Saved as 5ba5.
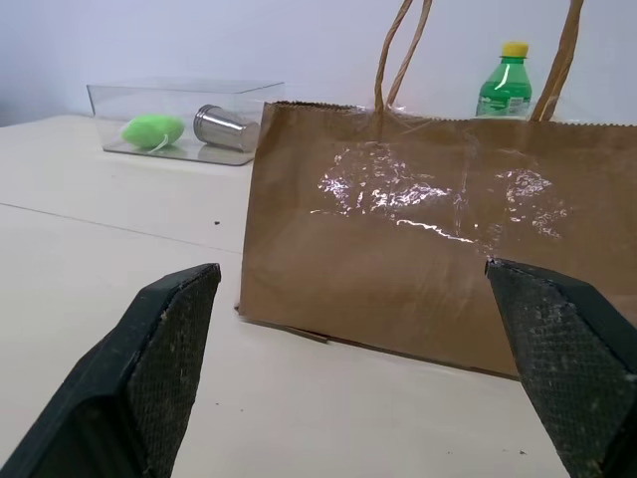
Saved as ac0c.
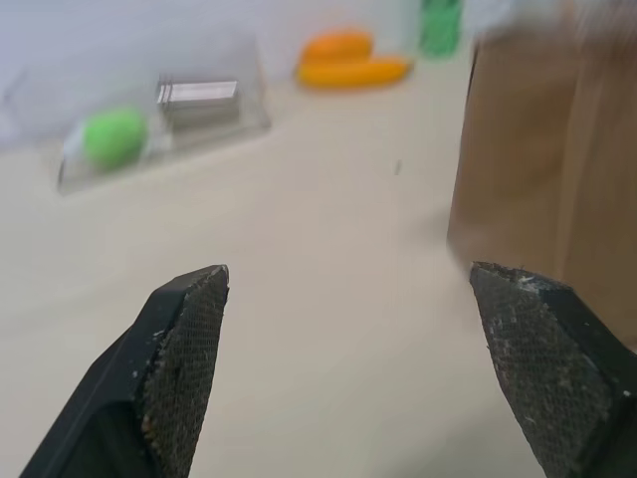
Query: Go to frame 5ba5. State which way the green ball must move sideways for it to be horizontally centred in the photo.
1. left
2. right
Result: 2
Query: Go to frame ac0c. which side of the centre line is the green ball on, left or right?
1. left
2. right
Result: 1
